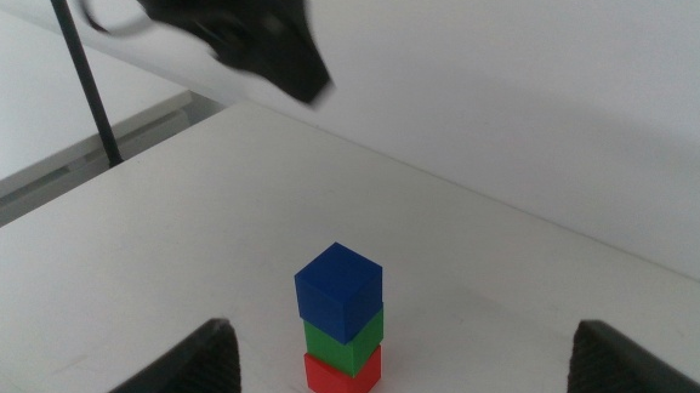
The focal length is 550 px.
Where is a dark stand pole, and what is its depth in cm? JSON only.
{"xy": [109, 141], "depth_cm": 81.2}
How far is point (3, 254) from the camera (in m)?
0.658
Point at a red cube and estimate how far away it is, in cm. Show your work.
Position in the image: (342, 389)
Opposite edges: (308, 386), (378, 378)
Apparent span = √((378 − 308)² + (386 − 378)²) = 70 px
True span ≈ 6.6 cm
Distance = focal length × true span ÷ apparent span = 550 × 6.6 ÷ 70 = 51.9 cm
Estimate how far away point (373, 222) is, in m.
0.694
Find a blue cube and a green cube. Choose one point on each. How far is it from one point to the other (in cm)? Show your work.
Blue cube: at (339, 280), depth ≈ 41.7 cm
Green cube: at (347, 356), depth ≈ 44.9 cm
Difference in the image plane ≈ 6.6 cm
Depth difference = 44.9 − 41.7 = 3.2 cm
Total distance = √(difference in the image plane² + depth difference²) = √(6.6² + 3.2²) = 7.3 cm
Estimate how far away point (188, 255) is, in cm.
65.4
